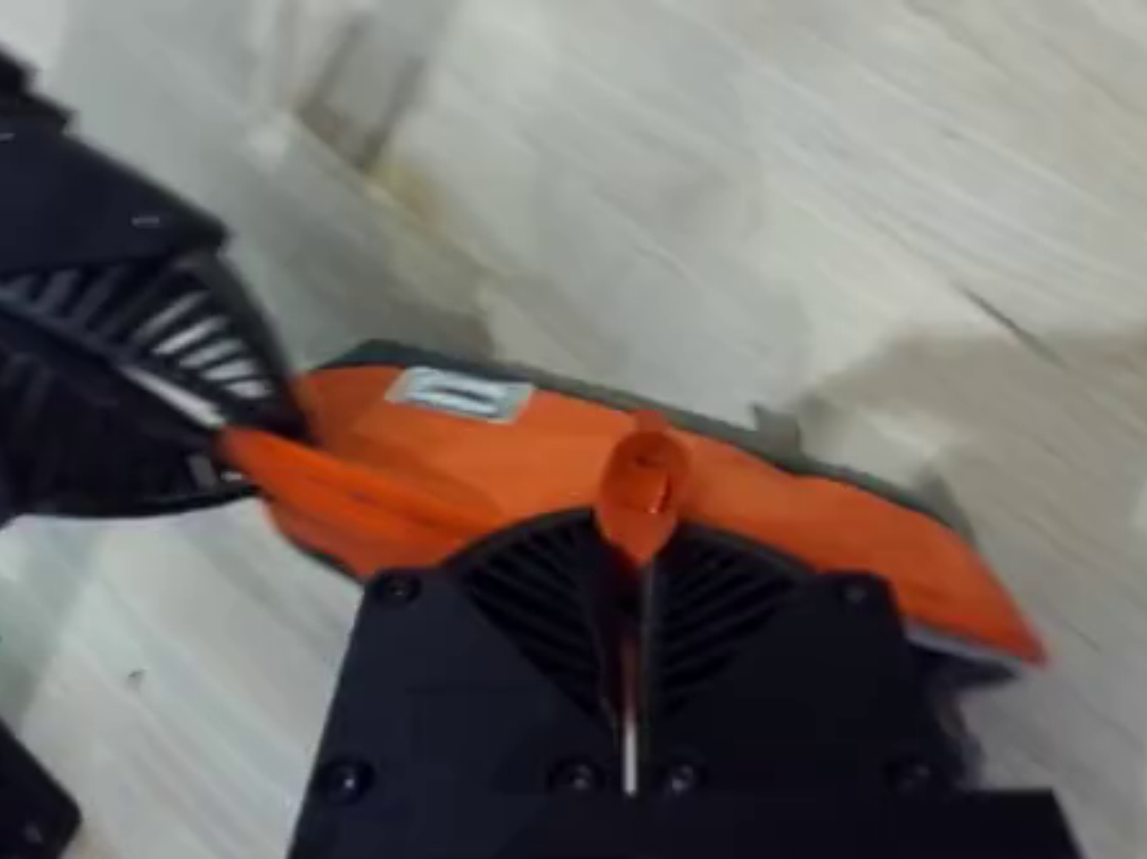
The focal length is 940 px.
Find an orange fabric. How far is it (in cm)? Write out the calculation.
Location: (419, 478)
Opposite edges: (227, 453), (968, 546)
Size in the image = √((968 − 227)² + (546 − 453)²) = 747 px
Real size ≈ 18.4 cm
Distance = focal length × real size / size in the image = 940 × 18.4 / 747 = 23.2 cm
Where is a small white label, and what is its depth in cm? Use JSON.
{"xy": [437, 388], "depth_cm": 28.2}
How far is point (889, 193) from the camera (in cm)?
29.5
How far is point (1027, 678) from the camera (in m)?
0.29
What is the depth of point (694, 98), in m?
0.31
